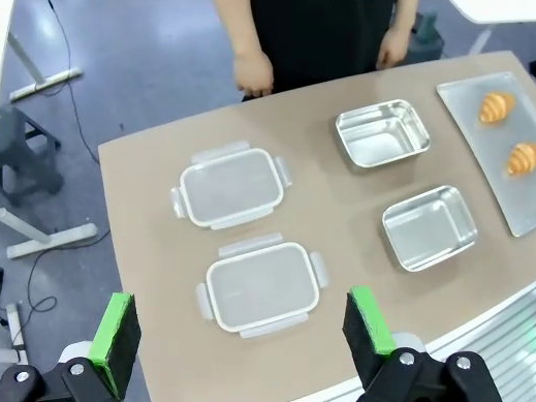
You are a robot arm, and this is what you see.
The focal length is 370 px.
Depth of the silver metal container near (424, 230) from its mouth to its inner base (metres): 0.054
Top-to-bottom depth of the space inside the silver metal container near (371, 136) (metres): 0.054
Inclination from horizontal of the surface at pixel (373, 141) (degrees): 2
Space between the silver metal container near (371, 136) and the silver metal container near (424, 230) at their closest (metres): 0.092
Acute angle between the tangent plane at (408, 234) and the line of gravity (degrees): 88
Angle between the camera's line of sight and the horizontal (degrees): 69
